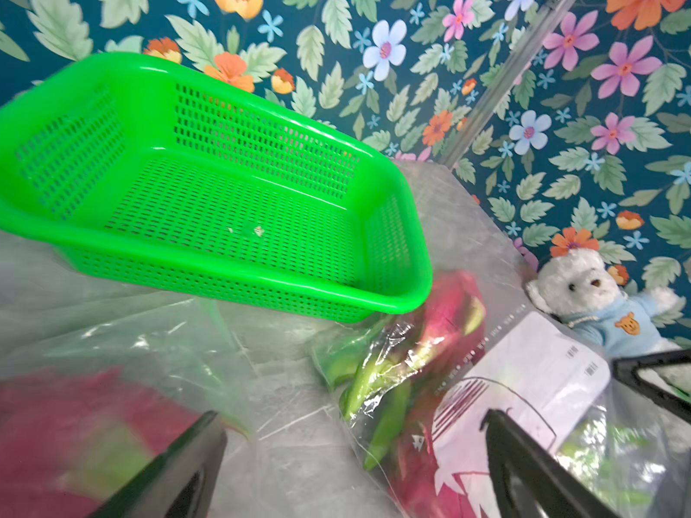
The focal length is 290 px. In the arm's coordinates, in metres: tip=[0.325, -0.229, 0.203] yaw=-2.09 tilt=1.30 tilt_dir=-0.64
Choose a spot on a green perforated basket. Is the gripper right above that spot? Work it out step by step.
Green perforated basket: at (399, 308)
Going straight down, the gripper lands at: (257, 512)
Error right in the image: about 0.080 m
Error up in the image: about 0.131 m
Image right, in the arm's axes = (cos(yaw), sin(yaw)) = (cos(-2.09), sin(-2.09)) = (-0.496, -0.868)
Image up, in the arm's axes = (-sin(yaw), cos(yaw)) = (0.868, -0.496)
Move = error right * image right + error up * image up = 0.080 * (-0.496, -0.868) + 0.131 * (0.868, -0.496) = (0.074, -0.134) m
New position = tip + move = (0.325, -0.229) + (0.074, -0.134) = (0.399, -0.363) m
Distance to move = sqrt(0.074^2 + (-0.134)^2) = 0.153 m
Lined up (within 0.02 m)? 0.153 >= 0.02, so no
